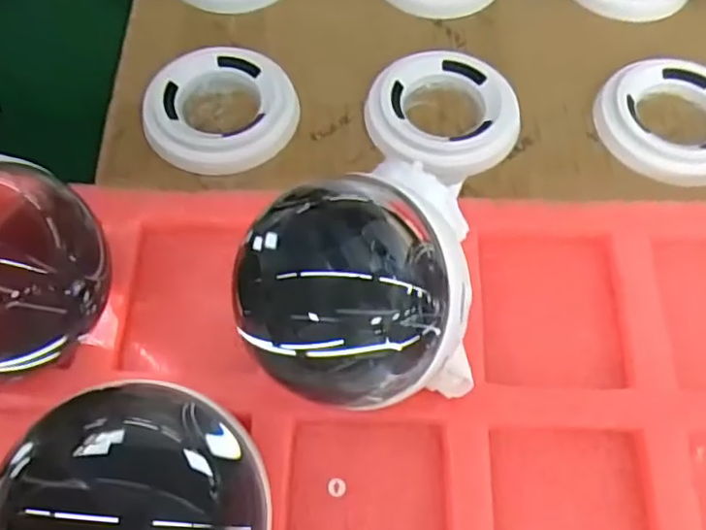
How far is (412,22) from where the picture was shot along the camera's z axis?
0.348m

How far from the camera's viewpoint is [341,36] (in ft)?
1.121

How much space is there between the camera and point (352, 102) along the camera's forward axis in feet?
1.061

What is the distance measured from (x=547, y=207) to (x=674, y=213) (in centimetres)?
5.2

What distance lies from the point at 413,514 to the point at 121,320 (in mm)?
131

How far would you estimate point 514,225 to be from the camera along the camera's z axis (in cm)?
26.6

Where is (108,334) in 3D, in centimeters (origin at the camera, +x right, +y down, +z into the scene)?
(-9.3, 2.6, 24.9)

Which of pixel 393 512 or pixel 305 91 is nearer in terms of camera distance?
pixel 393 512

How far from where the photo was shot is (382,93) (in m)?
0.308

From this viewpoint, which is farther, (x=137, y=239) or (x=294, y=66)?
(x=294, y=66)

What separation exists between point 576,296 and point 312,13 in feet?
0.668

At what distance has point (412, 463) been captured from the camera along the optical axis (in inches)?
9.33

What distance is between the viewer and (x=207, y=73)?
0.321m

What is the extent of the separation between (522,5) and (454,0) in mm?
37

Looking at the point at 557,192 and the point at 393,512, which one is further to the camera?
the point at 557,192

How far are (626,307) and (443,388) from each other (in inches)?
3.22

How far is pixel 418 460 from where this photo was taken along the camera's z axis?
237mm

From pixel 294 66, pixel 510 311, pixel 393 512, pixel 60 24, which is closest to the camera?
pixel 393 512

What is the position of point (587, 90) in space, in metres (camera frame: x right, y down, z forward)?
(0.119, -0.088, 0.334)

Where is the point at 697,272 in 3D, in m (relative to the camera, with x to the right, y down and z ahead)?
(0.135, 0.003, 0.259)

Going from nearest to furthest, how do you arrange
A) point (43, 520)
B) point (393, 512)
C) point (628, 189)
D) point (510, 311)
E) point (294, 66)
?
1. point (43, 520)
2. point (393, 512)
3. point (510, 311)
4. point (628, 189)
5. point (294, 66)

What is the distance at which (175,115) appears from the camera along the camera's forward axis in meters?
0.307

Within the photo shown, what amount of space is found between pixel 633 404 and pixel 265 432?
133 mm
